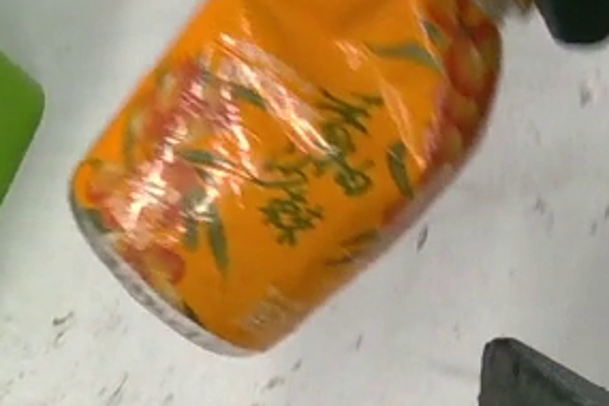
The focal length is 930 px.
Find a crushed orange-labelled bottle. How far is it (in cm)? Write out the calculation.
Pixel: (293, 131)
Endpoints: (208, 1), (427, 202)
Size in pixels = sqrt((427 - 208)^2 + (202 - 1)^2) = 297 px
Physical size ≈ 6.0 cm
Distance from the camera = focal length * physical size / size in pixels = 930 * 6.0 / 297 = 18.8 cm
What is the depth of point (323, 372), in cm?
42.7
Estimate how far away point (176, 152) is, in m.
0.187
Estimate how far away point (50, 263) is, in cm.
53.3
